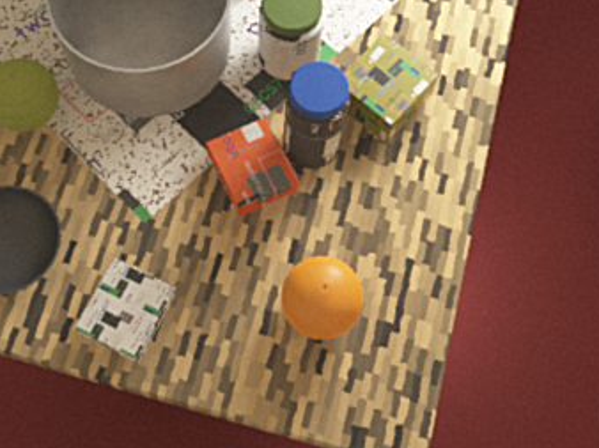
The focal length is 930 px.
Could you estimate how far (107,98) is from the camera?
1.020m

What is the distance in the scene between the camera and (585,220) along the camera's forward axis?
205.0 centimetres

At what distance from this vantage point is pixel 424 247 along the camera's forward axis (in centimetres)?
101.7

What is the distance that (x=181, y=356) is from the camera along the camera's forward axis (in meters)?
0.965

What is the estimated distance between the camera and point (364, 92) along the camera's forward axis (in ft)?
3.341

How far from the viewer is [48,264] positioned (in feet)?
3.168

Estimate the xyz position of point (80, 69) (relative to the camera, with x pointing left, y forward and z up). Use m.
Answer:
(0.237, 0.984, 0.166)

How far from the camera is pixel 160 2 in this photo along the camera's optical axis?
1.096 meters

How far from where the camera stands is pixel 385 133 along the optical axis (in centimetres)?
103.4

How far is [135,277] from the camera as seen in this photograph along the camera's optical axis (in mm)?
961

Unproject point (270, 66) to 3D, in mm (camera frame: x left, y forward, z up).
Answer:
(33, 1052, 180)
